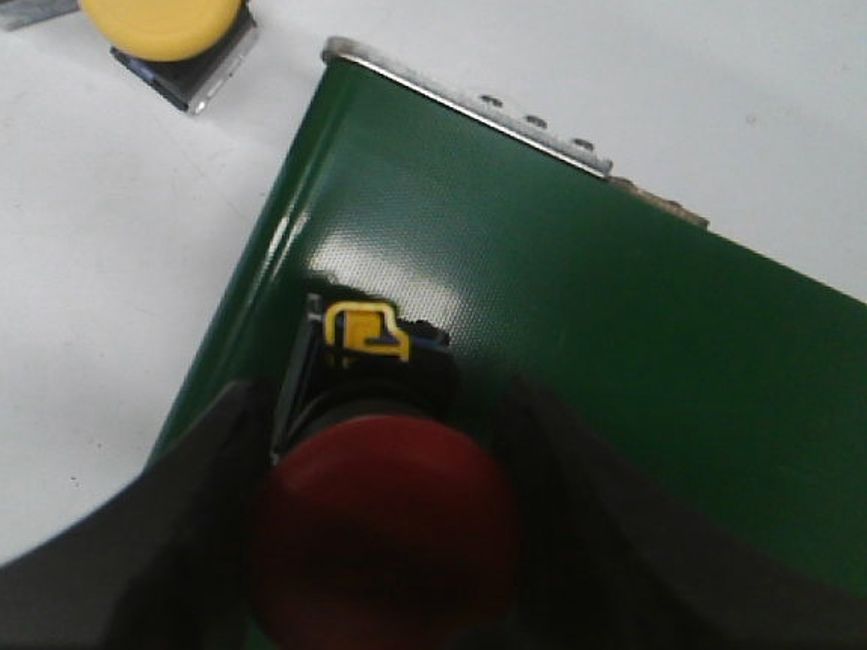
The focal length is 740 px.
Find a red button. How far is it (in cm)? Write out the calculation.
Location: (382, 549)
Edge pixels: (249, 537), (517, 537)
Apparent size = 517 - 249 = 268 px
Real size ≈ 3.7 cm
Depth = focal length * real size / apparent size = 740 * 3.7 / 268 = 10.2 cm
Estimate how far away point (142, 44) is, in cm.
17.8
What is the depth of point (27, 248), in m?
0.244
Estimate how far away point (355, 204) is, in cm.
18.8
